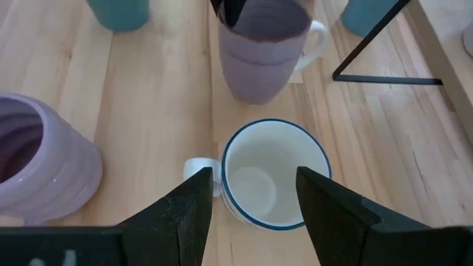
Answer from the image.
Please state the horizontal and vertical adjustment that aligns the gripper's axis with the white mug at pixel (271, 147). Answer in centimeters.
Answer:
Right 2.5 cm / down 3.7 cm.
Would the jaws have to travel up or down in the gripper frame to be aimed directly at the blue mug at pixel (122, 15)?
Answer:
Up.
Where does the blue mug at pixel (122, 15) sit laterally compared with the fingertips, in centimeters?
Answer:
Left 16.1 cm.
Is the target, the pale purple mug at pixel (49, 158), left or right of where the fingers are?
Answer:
Left.
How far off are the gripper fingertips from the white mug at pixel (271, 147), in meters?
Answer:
0.125 m.
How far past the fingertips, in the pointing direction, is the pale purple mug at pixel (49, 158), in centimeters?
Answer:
5.4 cm.
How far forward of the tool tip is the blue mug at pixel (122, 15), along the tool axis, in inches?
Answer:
10.1 in.
